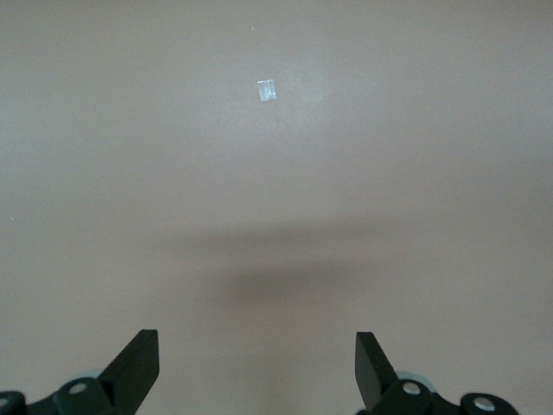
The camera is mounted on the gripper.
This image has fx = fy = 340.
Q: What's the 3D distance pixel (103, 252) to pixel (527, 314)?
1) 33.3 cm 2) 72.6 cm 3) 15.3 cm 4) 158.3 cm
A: 2
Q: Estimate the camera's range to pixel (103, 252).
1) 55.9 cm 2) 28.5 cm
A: 1
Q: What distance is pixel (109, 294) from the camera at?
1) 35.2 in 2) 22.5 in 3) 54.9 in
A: 2
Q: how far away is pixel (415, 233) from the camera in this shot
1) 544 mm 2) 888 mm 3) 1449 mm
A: 1
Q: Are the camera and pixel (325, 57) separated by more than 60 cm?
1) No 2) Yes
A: 1
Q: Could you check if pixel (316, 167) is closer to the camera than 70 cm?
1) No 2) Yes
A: 2
